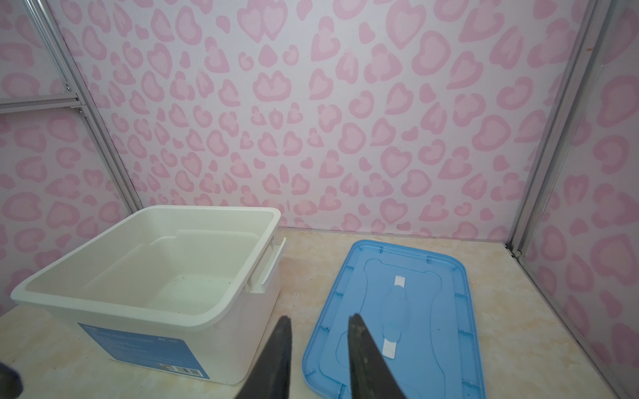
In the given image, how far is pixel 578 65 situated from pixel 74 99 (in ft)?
3.90

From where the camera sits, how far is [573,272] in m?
0.42

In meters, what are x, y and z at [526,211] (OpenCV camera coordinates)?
(0.474, 0.024, 0.506)

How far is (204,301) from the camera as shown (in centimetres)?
47.4

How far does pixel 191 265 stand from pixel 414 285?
0.50 metres

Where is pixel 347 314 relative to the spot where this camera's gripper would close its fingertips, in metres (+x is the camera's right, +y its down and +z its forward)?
(0.057, 0.148, 0.320)

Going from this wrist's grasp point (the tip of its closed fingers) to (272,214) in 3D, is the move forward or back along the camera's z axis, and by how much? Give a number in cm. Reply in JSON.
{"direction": "forward", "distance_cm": 33.0}

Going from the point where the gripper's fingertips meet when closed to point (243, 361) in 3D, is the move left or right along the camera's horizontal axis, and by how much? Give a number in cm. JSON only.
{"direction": "left", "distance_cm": 10.9}

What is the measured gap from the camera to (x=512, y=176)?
50.9cm

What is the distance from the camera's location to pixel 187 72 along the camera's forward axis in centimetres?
58.7

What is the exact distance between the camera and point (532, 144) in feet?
1.56

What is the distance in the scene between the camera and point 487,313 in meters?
0.40

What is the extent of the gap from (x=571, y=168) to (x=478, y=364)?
0.40m

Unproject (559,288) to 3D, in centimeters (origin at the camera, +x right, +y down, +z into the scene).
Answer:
(48.9, 16.7, 44.9)

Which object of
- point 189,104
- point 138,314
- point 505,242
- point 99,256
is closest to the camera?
point 138,314

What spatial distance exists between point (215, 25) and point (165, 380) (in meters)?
0.68

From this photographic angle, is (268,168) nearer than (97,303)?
No

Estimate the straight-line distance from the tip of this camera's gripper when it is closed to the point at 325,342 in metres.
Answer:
0.33

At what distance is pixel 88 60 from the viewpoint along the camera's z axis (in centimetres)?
62.9

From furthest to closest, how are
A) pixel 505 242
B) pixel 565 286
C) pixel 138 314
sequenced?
pixel 505 242 > pixel 565 286 > pixel 138 314

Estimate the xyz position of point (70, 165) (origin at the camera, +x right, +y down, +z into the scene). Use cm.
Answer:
(-73.3, -9.7, 66.0)

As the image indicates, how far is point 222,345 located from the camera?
0.922ft

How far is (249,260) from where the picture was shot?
31.1cm

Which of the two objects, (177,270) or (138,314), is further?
(177,270)

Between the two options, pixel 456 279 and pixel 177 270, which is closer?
pixel 456 279

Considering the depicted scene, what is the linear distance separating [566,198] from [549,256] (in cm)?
12.2

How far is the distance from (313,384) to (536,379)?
1.024ft
